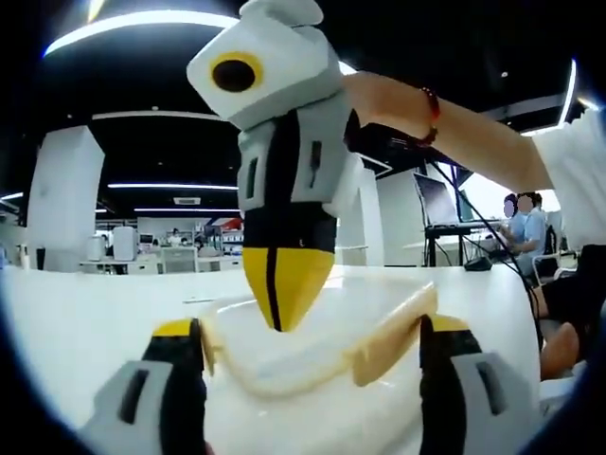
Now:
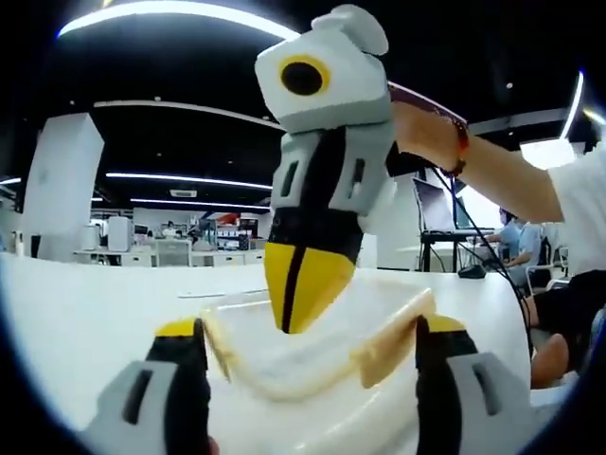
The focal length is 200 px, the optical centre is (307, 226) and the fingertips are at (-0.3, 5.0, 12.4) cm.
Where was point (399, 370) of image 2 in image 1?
[397, 368]
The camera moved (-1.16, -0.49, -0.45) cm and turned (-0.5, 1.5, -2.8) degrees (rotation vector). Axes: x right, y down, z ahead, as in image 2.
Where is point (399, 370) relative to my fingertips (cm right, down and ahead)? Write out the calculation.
Match in image 1: (397, 368)
Lens distortion: too large to triangulate
Depth by eye ≈ 14.5 cm
Right of the camera ≈ 9.1 cm
Down from the camera ≈ 14.3 cm
From the fingertips = (right, down, depth) - fingertips = (9.1, 14.3, 14.5) - (-0.3, 5.0, 12.4) = (9.4, 9.3, 2.1) cm
Between the fingers? no
